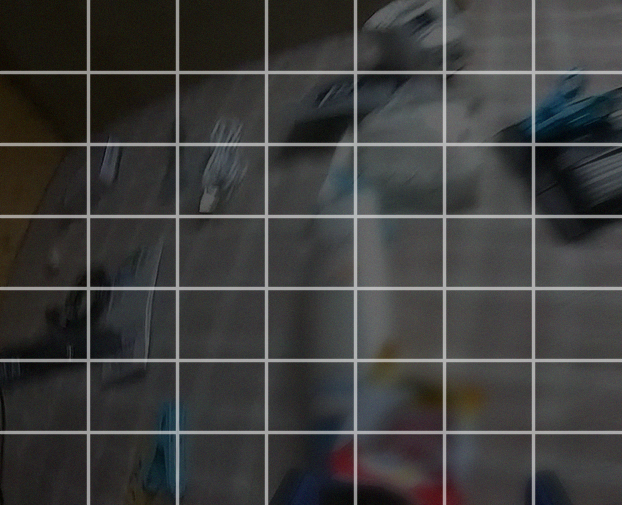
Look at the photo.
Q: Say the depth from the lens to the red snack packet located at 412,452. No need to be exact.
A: 16 cm
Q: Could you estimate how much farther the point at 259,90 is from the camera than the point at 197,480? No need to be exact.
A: 17 cm
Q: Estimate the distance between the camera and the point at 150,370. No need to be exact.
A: 29 cm
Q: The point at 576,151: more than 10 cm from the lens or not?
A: Yes
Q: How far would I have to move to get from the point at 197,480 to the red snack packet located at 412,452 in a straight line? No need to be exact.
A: 14 cm
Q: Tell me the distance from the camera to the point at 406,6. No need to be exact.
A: 28 cm
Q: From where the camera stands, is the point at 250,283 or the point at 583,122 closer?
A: The point at 583,122
